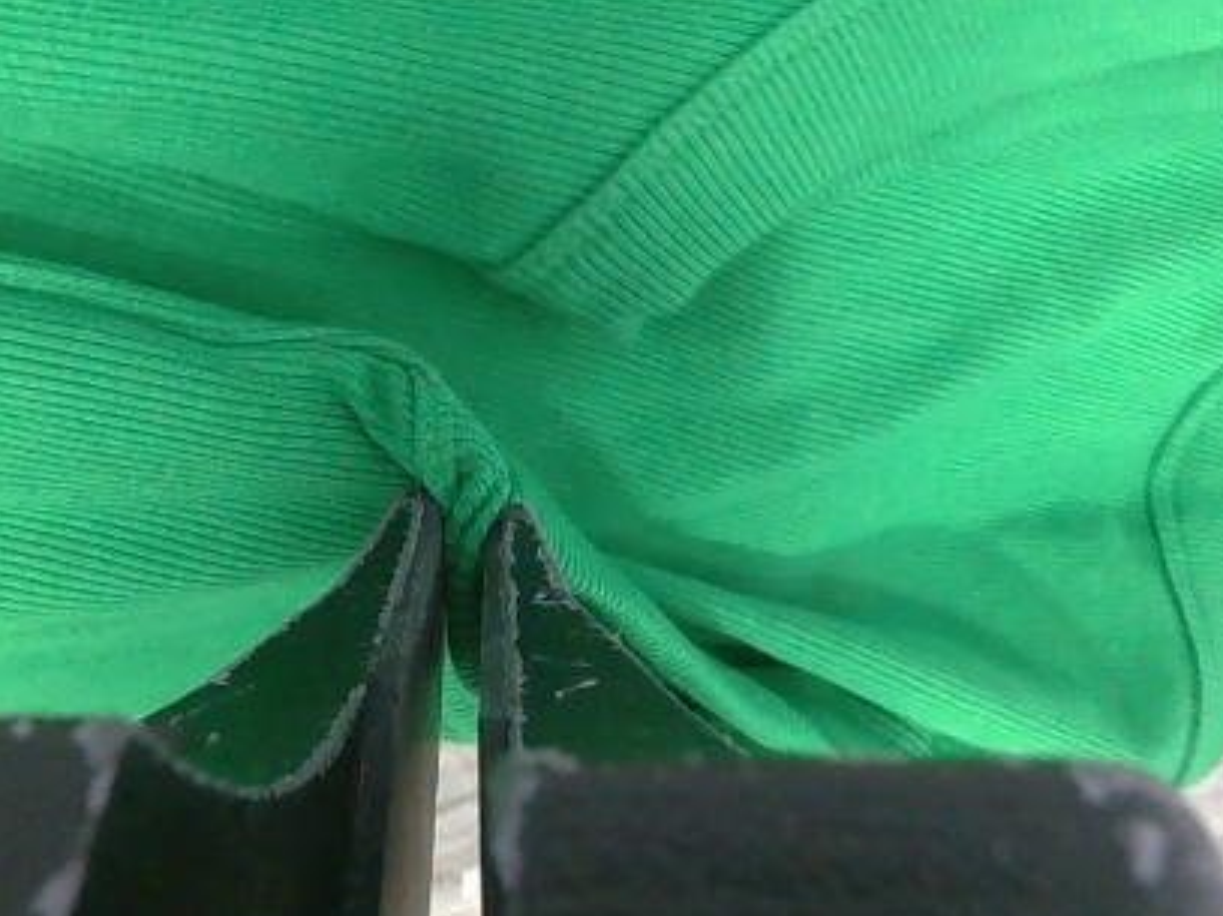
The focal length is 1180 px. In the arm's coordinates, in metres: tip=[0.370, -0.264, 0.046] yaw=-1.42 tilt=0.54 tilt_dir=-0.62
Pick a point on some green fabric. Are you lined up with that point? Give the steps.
Green fabric: pixel (779, 118)
Going straight down, the gripper lands at: (434, 463)
Gap right in the image: about 0.046 m
Gap up in the image: about 0.045 m
Image right, in the arm's axes = (cos(yaw), sin(yaw)) = (cos(-1.42), sin(-1.42)) = (0.150, -0.989)
Image up, in the arm's axes = (-sin(yaw), cos(yaw)) = (0.989, 0.150)
Move = gap right * image right + gap up * image up = 0.046 * (0.150, -0.989) + 0.045 * (0.989, 0.150) = (0.051, -0.039) m
Target = tip + move = (0.370, -0.264) + (0.051, -0.039) = (0.421, -0.303) m
Distance to move = sqrt(0.051^2 + (-0.039)^2) = 0.064 m
Lined up (within 0.02 m)? 0.064 >= 0.02, so no
